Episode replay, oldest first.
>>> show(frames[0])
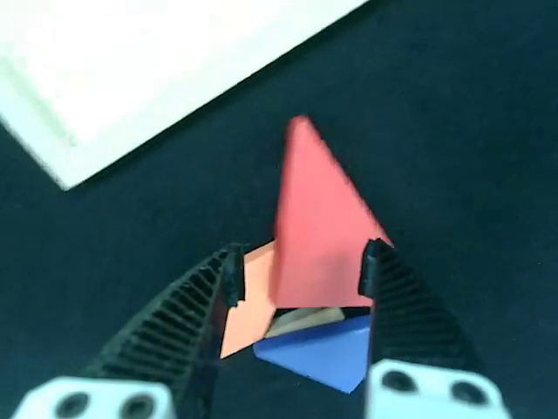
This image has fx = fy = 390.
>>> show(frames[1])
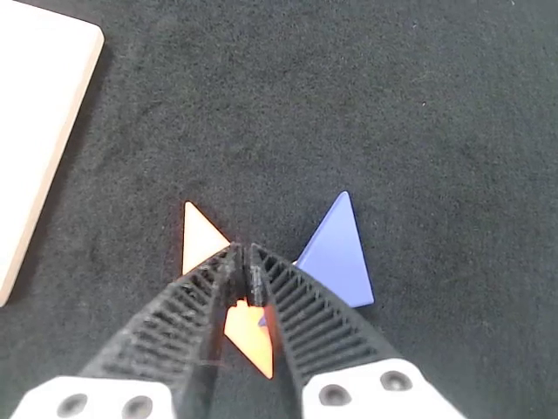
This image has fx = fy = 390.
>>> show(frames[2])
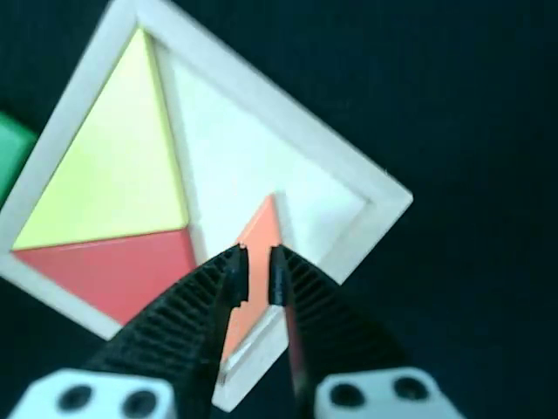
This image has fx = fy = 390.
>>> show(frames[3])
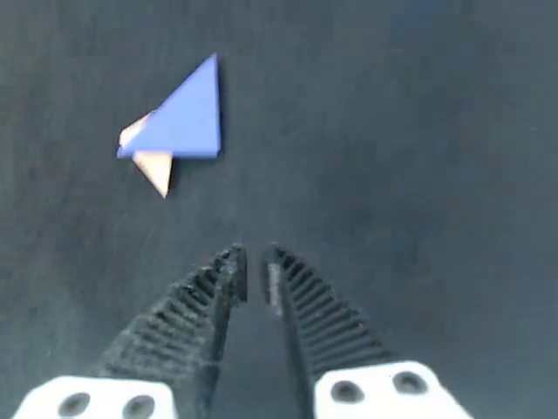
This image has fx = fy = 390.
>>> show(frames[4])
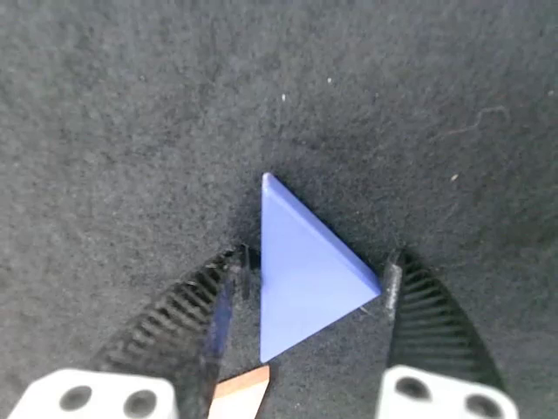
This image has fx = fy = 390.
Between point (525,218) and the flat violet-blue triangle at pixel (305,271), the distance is 2.4 inches.
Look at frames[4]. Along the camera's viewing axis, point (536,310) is 4.9 inches out.
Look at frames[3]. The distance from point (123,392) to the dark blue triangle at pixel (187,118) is 5.8 inches.
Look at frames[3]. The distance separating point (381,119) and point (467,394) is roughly 6.9 inches.
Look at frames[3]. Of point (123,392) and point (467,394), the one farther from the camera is point (467,394).
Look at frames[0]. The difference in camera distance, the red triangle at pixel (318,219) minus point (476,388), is 3.0 inches.
